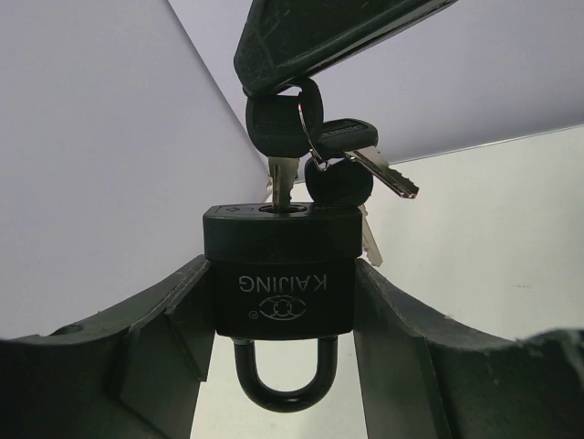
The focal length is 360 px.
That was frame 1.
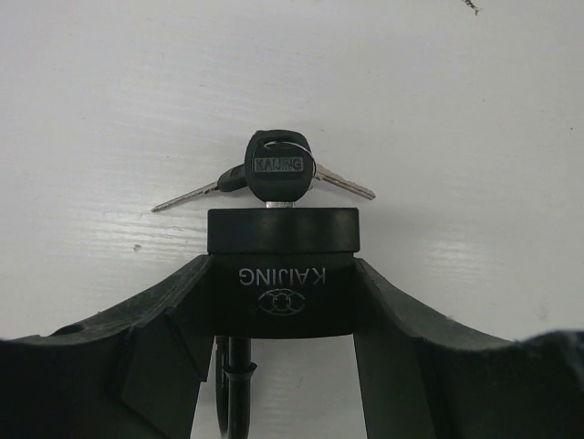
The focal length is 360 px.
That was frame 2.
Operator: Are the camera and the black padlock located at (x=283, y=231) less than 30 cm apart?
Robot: yes
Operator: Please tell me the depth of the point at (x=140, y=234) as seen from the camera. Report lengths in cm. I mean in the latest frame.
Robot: about 17.3 cm
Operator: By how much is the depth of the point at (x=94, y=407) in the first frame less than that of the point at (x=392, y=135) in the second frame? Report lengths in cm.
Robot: 13.2 cm
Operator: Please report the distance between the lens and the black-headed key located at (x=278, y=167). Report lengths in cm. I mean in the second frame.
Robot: about 13.3 cm
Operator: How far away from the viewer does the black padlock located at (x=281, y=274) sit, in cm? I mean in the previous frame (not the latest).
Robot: about 12.1 cm
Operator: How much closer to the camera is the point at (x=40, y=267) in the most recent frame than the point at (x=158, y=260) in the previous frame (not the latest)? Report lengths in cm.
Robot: 44.6 cm
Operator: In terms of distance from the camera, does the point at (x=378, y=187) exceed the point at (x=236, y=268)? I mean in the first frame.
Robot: yes
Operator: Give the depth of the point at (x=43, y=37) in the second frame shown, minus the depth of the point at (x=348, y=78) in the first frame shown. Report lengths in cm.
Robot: -49.8 cm
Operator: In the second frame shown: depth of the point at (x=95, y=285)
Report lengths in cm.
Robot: about 16.9 cm
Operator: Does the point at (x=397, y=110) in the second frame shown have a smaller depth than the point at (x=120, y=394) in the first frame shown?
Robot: no
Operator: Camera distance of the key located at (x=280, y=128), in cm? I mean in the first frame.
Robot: about 12.0 cm
